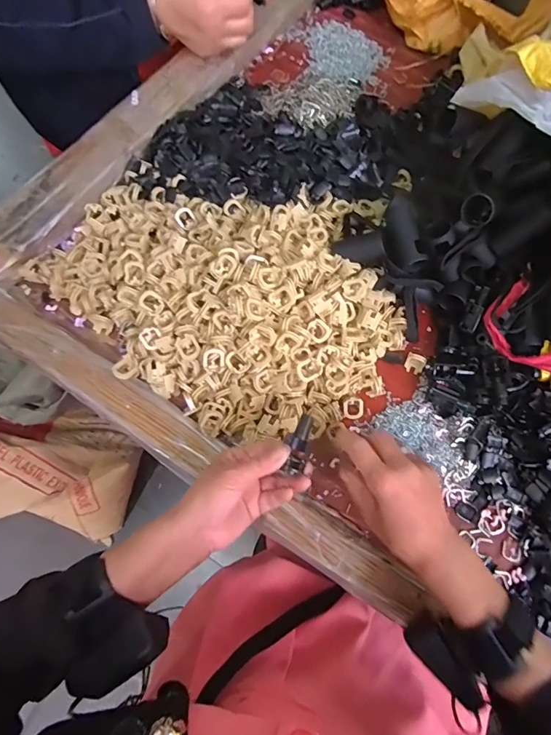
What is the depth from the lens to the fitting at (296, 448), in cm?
36.9
